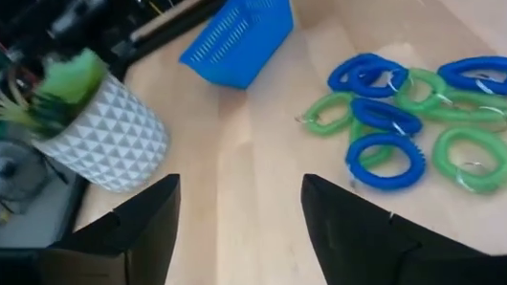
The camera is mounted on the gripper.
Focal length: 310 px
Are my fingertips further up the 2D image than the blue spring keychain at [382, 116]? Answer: no
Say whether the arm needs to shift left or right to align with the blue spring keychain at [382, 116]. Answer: right
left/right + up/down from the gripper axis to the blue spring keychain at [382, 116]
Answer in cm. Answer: right by 13.8, then down by 2.5
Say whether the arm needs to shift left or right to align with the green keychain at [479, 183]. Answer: right
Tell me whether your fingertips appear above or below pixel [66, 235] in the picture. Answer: above
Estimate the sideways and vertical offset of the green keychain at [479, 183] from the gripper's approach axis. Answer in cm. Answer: right by 17.2, then down by 4.9
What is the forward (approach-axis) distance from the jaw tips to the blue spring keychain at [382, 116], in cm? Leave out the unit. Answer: 16.9
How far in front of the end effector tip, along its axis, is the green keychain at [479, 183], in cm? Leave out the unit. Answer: 9.1
